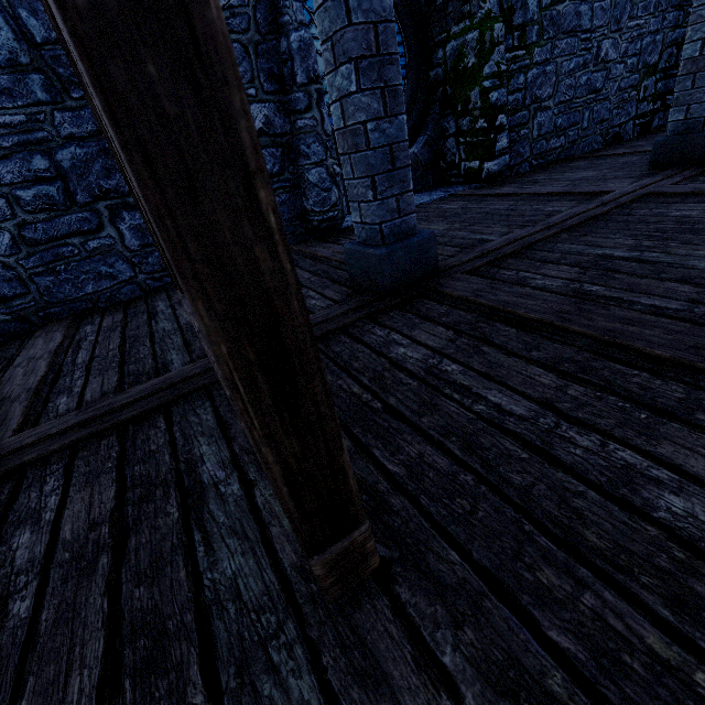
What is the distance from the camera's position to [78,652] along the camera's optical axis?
3.15ft

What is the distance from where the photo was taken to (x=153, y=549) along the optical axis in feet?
3.92

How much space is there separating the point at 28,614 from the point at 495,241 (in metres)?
3.63

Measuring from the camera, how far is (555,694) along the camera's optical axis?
714mm

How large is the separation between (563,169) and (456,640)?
7.43 metres

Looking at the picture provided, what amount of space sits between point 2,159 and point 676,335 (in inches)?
212

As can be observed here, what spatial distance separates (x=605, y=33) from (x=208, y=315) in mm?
9836

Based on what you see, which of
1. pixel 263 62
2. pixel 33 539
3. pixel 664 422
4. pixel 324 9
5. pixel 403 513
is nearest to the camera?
pixel 403 513

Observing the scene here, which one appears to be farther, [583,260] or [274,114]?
[274,114]

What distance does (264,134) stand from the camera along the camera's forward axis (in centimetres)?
438

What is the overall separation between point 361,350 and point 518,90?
21.7ft

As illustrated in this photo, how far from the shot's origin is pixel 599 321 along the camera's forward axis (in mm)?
1793

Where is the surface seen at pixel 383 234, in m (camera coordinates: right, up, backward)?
(0.22, 0.85, -2.52)

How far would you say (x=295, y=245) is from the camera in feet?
16.1

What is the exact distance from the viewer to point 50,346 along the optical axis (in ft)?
10.4

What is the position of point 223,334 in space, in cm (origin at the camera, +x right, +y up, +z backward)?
(-18, 3, -50)

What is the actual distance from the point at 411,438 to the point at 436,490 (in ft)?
0.84

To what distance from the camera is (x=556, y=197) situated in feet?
14.4

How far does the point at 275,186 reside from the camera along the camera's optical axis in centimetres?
464

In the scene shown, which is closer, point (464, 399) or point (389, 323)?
point (464, 399)

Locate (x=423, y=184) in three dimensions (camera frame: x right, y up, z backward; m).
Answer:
(1.37, 3.25, -6.81)

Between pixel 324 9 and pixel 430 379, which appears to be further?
pixel 324 9

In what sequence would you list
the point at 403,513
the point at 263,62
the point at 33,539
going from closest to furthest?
the point at 403,513 → the point at 33,539 → the point at 263,62
